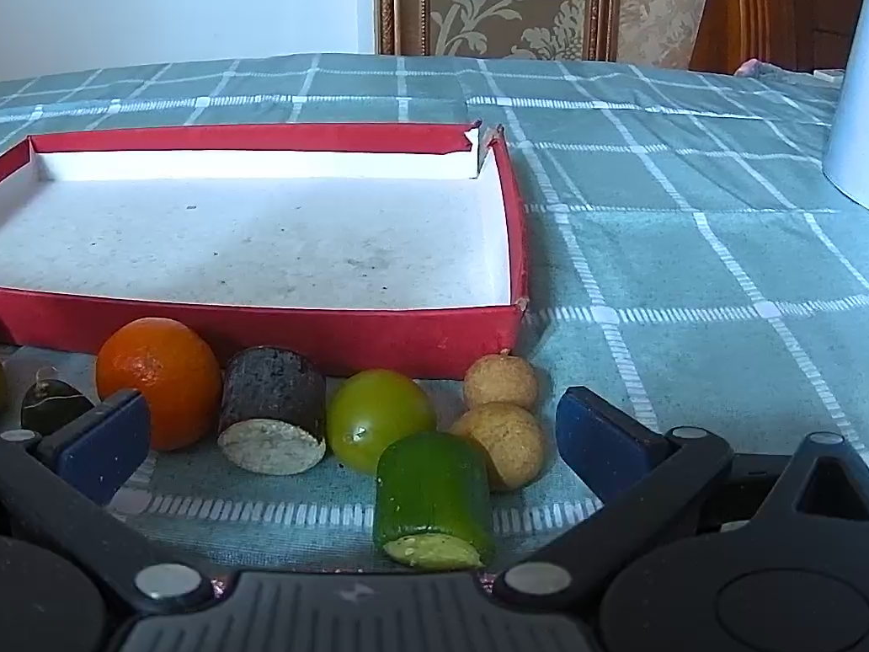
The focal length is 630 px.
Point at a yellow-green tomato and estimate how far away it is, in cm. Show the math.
Pixel: (380, 417)
Edges: (331, 448), (418, 385)
Size in pixels = √((418 − 331)² + (448 − 385)²) = 107 px
Physical size ≈ 3.3 cm
Depth = focal length × physical size / size in pixels = 630 × 3.3 / 107 = 19.4 cm
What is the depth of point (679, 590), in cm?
5.0
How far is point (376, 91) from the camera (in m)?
0.558
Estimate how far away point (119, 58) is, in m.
0.888
